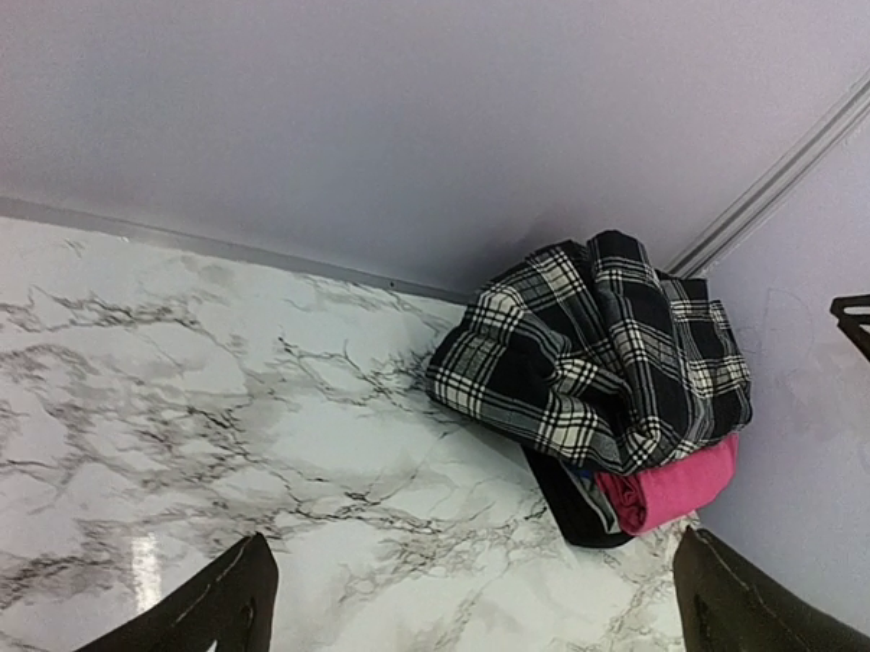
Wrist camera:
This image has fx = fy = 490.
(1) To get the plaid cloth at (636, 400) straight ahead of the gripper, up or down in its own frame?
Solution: Down.
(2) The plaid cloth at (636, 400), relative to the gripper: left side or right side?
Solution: Right.
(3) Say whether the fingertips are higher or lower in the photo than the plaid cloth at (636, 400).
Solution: Lower.
